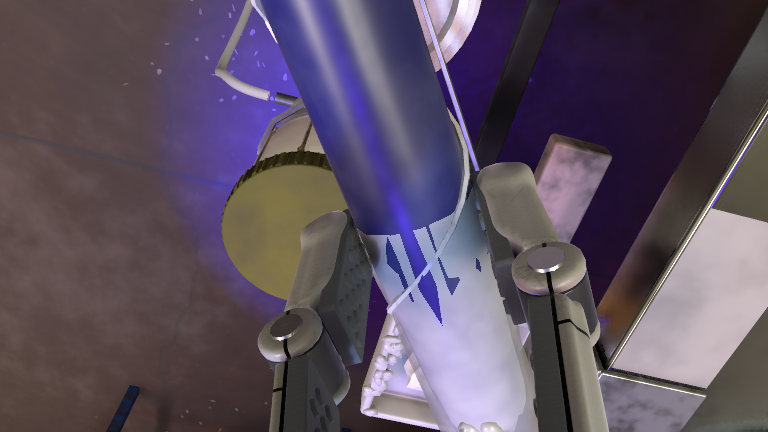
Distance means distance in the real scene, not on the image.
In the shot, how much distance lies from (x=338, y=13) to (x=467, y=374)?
0.087 m

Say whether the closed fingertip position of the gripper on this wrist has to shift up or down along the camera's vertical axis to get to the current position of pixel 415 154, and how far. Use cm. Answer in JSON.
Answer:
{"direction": "up", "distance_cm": 2.0}

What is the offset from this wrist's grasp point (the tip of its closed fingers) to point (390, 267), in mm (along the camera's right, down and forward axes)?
(-7, 3, 4)

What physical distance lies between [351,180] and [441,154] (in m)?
0.019

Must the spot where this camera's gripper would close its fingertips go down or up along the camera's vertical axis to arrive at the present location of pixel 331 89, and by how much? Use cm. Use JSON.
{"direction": "up", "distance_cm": 3.1}

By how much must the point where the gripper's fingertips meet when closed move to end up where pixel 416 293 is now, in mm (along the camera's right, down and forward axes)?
(-1, 8, 5)

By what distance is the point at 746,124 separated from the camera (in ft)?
0.644

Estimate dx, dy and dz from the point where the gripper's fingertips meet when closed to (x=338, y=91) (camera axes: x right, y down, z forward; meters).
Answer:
(-0.016, -0.031, -0.018)

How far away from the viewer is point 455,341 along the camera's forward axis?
0.140m

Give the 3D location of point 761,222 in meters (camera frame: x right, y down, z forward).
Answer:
(0.127, 0.002, 0.208)

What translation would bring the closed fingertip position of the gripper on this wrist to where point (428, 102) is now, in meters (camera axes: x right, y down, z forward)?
(0.000, -0.030, -0.012)

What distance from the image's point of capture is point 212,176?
1067mm

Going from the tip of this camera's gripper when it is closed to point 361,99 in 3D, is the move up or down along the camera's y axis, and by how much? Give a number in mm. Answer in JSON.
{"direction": "up", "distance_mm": 30}

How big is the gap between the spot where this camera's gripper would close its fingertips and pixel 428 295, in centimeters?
1.0

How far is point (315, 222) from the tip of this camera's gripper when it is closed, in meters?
0.027

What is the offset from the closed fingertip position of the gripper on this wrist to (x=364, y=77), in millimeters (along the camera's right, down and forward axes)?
(-11, -33, -20)

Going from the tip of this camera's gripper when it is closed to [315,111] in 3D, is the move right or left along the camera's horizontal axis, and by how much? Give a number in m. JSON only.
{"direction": "left", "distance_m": 0.021}

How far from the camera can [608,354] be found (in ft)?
0.809

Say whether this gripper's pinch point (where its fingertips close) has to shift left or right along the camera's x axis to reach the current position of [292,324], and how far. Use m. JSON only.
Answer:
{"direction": "left", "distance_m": 0.024}
